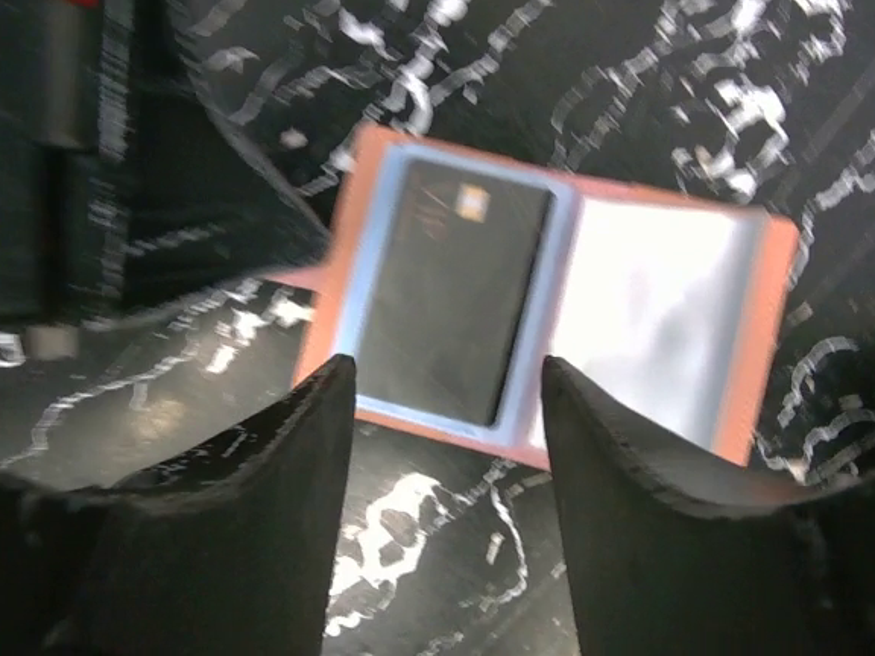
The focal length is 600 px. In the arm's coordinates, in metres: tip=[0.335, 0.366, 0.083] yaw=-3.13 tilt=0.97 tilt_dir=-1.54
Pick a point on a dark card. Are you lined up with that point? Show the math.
Dark card: at (445, 305)
Spot straight below the gripper: (456, 371)
Offset right in the picture: about -0.004 m
Offset up in the picture: about 0.023 m
Picture right, in the arm's axes = (cos(yaw), sin(yaw)) = (cos(-3.13), sin(-3.13)) = (-1.000, -0.012)
Picture up, in the arm's axes = (-sin(yaw), cos(yaw)) = (0.012, -1.000)
Move = offset right * picture right + offset up * picture up = -0.004 * (-1.000, -0.012) + 0.023 * (0.012, -1.000) = (0.004, -0.023) m
Target = tip + move = (0.335, 0.366) + (0.004, -0.023) = (0.339, 0.343) m
Length of the move = sqrt(0.004^2 + (-0.023)^2) = 0.023 m
Lined up (within 0.02 m)? 0.023 >= 0.02, so no
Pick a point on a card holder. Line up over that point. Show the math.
Card holder: at (476, 264)
Spot straight below the gripper: (456, 371)
Offset right in the picture: about 0.007 m
Offset up in the picture: about 0.038 m
Picture right, in the arm's axes = (cos(yaw), sin(yaw)) = (cos(-3.13), sin(-3.13)) = (-1.000, -0.012)
Picture up, in the arm's axes = (-sin(yaw), cos(yaw)) = (0.012, -1.000)
Move = offset right * picture right + offset up * picture up = 0.007 * (-1.000, -0.012) + 0.038 * (0.012, -1.000) = (-0.007, -0.038) m
Target = tip + move = (0.335, 0.366) + (-0.007, -0.038) = (0.328, 0.328) m
Length of the move = sqrt((-0.007)^2 + (-0.038)^2) = 0.039 m
Lined up before the move (within 0.02 m)? 0.039 >= 0.02, so no
